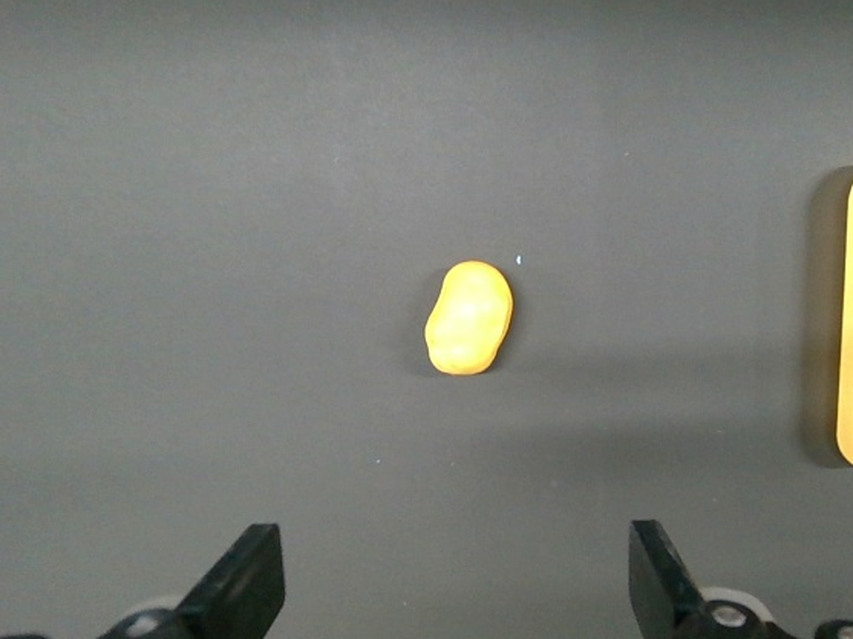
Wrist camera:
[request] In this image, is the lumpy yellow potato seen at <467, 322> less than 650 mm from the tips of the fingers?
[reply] Yes
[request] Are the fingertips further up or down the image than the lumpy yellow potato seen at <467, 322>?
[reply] Down
